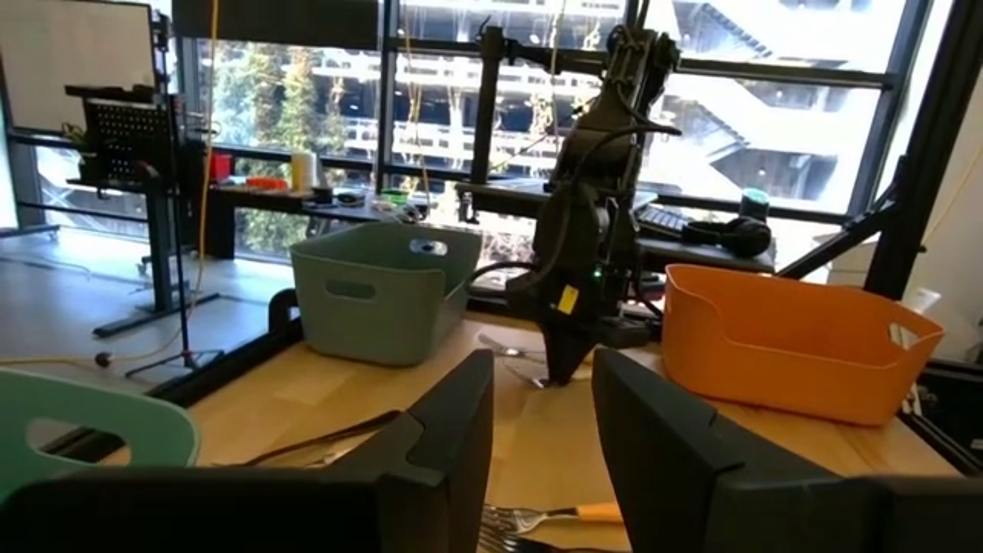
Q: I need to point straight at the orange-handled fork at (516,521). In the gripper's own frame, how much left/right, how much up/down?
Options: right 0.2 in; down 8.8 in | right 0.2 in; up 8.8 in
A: right 0.2 in; down 8.8 in
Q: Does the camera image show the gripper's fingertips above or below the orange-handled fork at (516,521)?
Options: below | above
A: above
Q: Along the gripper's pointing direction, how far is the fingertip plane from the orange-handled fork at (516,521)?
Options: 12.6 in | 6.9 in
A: 6.9 in
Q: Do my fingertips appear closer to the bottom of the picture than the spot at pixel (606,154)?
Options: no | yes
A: yes
